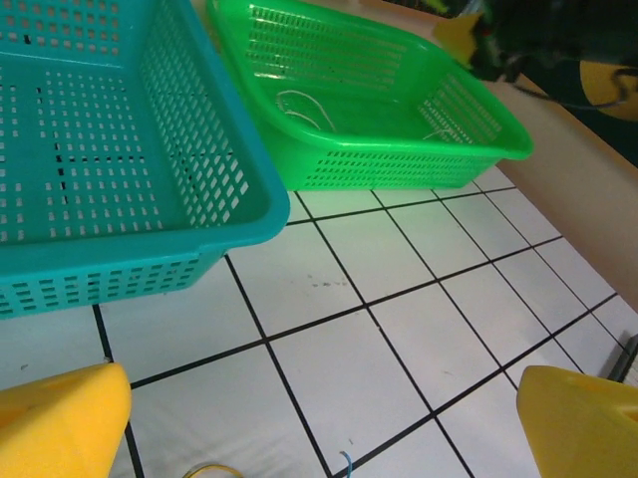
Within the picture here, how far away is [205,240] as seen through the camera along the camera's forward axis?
0.629ft

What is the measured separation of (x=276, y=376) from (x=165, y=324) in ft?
0.275

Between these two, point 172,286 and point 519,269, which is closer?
point 172,286

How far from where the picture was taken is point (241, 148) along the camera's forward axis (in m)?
0.256

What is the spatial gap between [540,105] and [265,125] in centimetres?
51.8

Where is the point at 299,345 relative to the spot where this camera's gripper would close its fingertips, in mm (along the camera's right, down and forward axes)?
(-15, 44, 202)

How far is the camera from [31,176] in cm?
29.4

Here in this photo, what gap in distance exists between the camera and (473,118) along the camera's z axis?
1.791 ft

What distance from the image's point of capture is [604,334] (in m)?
0.453

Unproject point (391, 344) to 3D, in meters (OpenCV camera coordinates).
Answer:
(0.062, 0.086, 0.328)

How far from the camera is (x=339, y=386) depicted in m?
0.286

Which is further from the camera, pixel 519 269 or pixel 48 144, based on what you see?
pixel 519 269

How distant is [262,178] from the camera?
0.238m

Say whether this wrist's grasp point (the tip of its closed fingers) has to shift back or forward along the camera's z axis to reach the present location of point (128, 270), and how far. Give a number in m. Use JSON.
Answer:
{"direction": "forward", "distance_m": 0.121}

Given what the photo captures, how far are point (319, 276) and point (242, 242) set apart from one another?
151 mm

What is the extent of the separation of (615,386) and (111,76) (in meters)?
0.463

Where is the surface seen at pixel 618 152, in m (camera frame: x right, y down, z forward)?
(0.431, -0.127, 0.558)

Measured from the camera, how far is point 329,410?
272mm

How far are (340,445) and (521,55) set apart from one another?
326mm

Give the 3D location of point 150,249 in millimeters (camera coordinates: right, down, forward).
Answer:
(-75, 4, 177)

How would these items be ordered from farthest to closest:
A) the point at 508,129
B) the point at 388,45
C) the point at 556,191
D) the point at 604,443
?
the point at 556,191 > the point at 388,45 > the point at 508,129 > the point at 604,443

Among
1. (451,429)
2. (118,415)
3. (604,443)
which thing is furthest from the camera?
(451,429)

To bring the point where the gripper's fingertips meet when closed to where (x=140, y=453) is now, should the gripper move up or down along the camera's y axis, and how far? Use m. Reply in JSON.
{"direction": "down", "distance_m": 0.083}

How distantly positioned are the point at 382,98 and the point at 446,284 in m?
0.335

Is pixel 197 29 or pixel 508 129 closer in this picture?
pixel 197 29

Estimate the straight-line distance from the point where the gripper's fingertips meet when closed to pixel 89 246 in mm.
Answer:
127

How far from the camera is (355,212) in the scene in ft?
1.379
